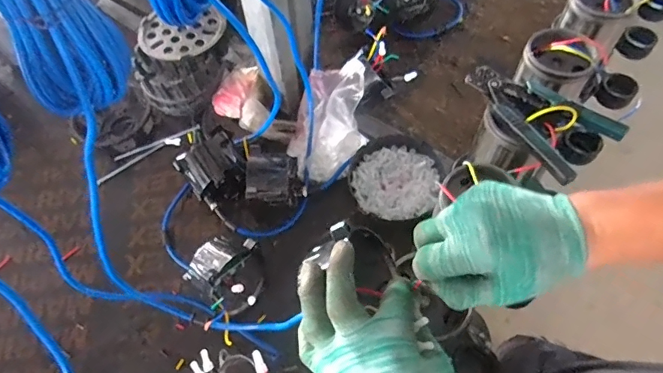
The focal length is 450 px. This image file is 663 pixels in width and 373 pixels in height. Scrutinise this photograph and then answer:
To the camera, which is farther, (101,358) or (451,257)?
(101,358)

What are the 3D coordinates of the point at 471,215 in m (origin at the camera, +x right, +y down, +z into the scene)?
(0.107, 0.022, 0.341)

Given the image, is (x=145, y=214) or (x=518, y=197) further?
(x=145, y=214)

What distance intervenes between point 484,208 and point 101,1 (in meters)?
0.945

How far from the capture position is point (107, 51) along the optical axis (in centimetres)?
36.1

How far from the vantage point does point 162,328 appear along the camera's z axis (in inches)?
24.31

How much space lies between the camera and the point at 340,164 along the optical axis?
2.309 ft

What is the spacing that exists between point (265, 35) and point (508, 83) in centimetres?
33.8

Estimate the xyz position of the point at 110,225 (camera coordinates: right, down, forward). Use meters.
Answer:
(-0.338, 0.059, 0.682)

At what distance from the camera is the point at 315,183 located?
0.707 m

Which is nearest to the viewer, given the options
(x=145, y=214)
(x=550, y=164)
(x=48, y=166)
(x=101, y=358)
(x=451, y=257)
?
(x=451, y=257)

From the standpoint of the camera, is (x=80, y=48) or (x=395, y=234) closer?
(x=80, y=48)

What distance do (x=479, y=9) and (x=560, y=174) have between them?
21.42 inches

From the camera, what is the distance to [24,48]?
0.331 m

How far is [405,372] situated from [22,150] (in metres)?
0.755

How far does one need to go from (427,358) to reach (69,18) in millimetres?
366

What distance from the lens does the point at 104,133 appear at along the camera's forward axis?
2.545 ft

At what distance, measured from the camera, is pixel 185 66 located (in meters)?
0.670

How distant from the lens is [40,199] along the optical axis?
73.3cm

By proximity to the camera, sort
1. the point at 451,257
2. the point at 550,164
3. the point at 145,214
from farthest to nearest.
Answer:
1. the point at 145,214
2. the point at 550,164
3. the point at 451,257

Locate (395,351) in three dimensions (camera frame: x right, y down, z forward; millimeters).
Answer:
(47, 120, 326)

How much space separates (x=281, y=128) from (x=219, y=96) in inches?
4.47

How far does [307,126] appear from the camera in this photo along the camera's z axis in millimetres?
709
